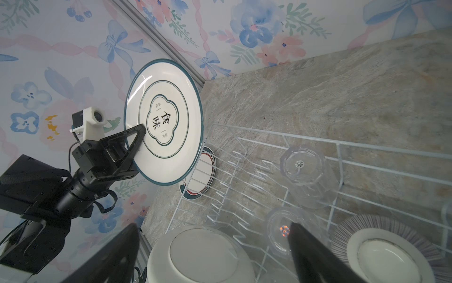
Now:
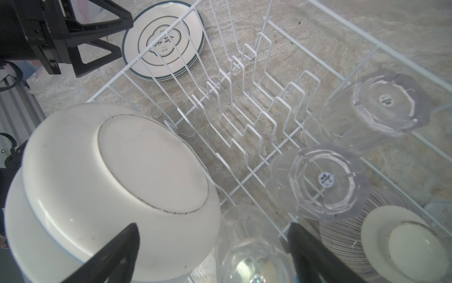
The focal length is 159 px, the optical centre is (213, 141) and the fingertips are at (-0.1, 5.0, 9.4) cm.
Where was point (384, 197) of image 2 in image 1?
[357, 224]
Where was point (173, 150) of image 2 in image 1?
[210, 241]
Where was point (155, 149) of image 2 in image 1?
[201, 244]
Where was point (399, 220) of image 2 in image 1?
[360, 242]
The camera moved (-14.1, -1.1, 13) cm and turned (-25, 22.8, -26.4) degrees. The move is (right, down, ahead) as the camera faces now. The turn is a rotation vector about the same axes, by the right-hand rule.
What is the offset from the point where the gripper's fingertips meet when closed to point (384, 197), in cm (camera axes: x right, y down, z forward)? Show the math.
In image 1: (357, 224)
Lens distortion: small
With the camera's turn undone = (357, 224) rotated by (25, -22.8, 26.4) degrees = (238, 168)
Shift in x = 238 - 384 = -146 px
Pixels from centre = 238 - 213 = 25 px
Depth = (focal length * move right - pixels from centre * move ahead) / shift = (159 * (-14.1) - 25 * 13) / (-146) = (-2241.9 - 325) / (-146) = -2566.9 / (-146) = 17.6 cm
Right of the camera: about 19.0 cm
Down from the camera: about 5.7 cm
Offset = (right, down, depth) - fingertips = (19.0, 5.7, 17.6) - (-0.1, 5.0, 9.4) = (19.1, 0.7, 8.2) cm
Would the fingertips close on that exact spot? no
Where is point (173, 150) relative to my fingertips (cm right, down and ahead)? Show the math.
In image 1: (210, 241)
Lens distortion: small
With the camera's turn undone = (210, 241) rotated by (25, -22.8, 26.4) degrees = (120, 144)
Shift in x = 120 - 173 = -53 px
Pixels from centre = 120 - 213 = -93 px
Depth = (focal length * move right - pixels from centre * move ahead) / shift = (159 * (-14.1) - (-93) * 13) / (-53) = (-2241.9 - (-1209)) / (-53) = -1032.9 / (-53) = 19.5 cm
Right of the camera: about -5.0 cm
Down from the camera: about 1.0 cm
Offset = (right, down, depth) - fingertips = (-5.0, 1.0, 19.5) - (-0.1, 5.0, 9.4) = (-4.9, -4.0, 10.1) cm
Would the fingertips close on that exact spot? no
